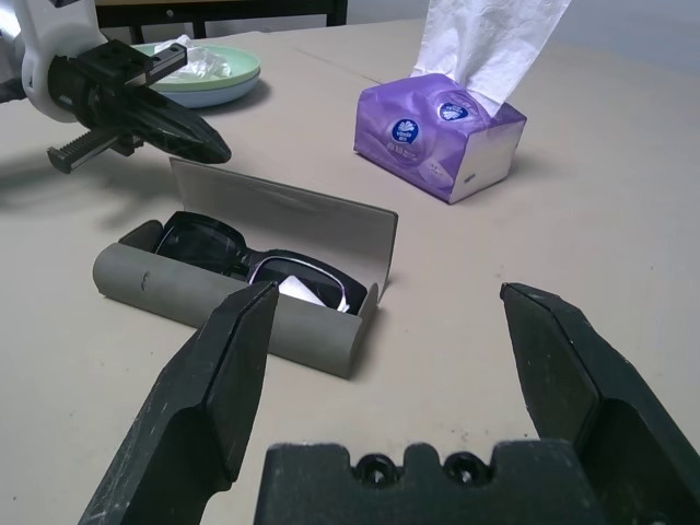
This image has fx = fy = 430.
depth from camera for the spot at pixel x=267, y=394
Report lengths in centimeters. Close to 20.7 centimeters.
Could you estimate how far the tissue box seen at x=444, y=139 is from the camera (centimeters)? Somewhere near 34.5 centimeters.
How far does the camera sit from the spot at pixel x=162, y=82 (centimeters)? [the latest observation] 45.9 centimeters from the camera.
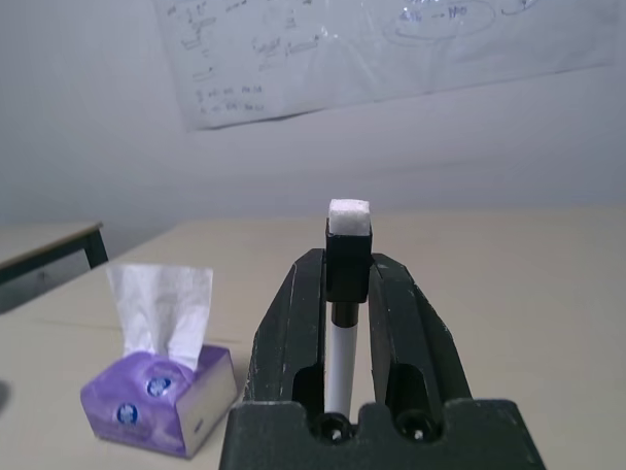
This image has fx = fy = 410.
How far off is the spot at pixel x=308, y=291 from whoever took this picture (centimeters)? I'd estimate 10.3 centimeters.
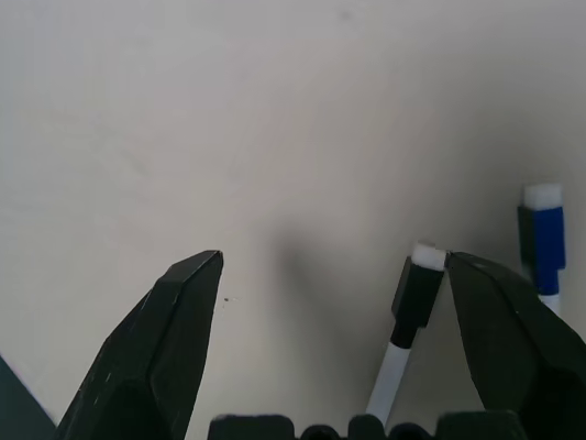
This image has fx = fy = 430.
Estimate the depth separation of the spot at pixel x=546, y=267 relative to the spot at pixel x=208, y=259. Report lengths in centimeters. 3.9 centimeters.
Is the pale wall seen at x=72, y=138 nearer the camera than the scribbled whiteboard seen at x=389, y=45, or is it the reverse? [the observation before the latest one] It's the scribbled whiteboard.
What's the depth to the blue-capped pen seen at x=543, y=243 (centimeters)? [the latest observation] I'd estimate 15.3 centimeters.
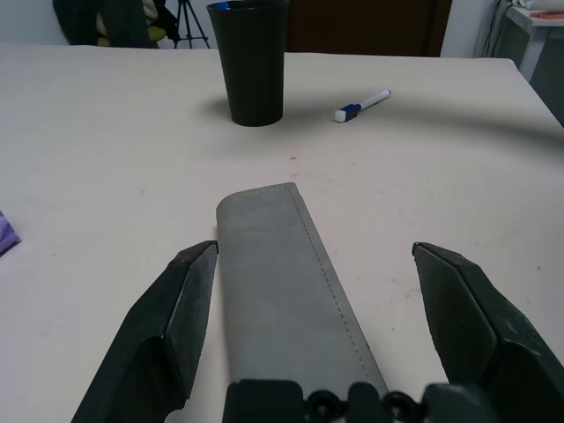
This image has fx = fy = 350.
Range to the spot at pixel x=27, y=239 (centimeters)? Maybe 24.3 centimeters.
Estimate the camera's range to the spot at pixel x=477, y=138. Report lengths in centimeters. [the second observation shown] It's 134.5 centimeters away.
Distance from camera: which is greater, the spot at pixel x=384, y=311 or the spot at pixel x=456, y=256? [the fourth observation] That would be the spot at pixel x=384, y=311.
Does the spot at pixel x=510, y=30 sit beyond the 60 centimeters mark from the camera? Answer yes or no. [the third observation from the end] Yes.
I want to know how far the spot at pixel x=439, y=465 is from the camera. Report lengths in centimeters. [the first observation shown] Close to 6.2 centimeters.
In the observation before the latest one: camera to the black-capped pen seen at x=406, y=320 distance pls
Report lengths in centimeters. It's about 16.1 centimeters away.
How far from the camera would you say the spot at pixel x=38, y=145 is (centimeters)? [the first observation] 38.3 centimeters, roughly.
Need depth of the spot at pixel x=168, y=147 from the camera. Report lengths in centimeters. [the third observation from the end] 168.5 centimeters or so.
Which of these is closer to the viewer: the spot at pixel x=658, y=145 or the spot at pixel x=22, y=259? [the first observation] Should be the spot at pixel x=22, y=259.
